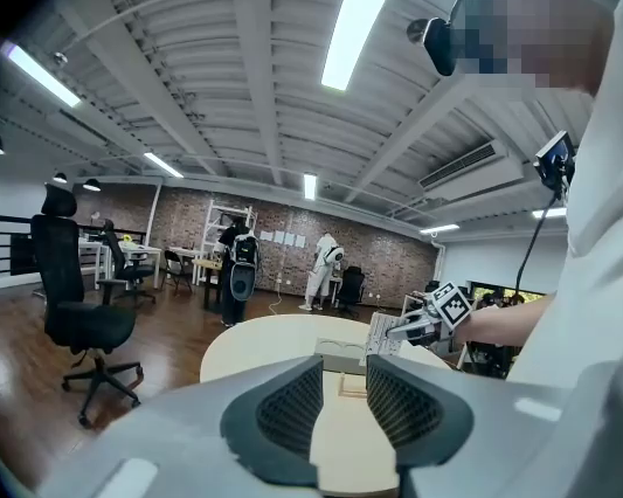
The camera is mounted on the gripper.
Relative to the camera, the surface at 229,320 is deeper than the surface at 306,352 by 5.0 ft.
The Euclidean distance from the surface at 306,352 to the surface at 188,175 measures 16.7 ft.
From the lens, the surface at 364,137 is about 7.4 ft away.
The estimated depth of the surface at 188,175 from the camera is 13.1 ft.
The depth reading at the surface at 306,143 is 8.8 ft.
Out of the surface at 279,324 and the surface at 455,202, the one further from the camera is the surface at 455,202.
